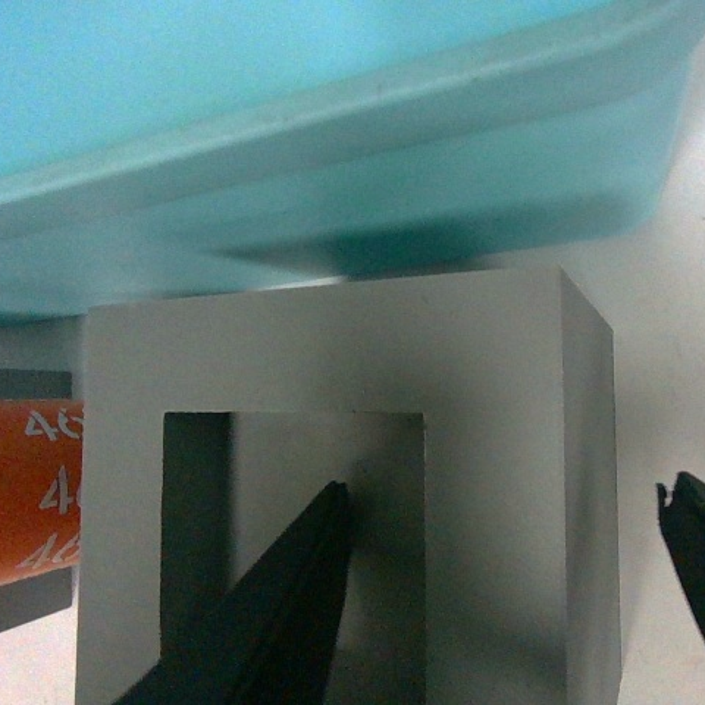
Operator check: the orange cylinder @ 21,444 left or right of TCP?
left
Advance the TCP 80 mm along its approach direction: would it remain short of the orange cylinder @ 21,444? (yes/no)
no
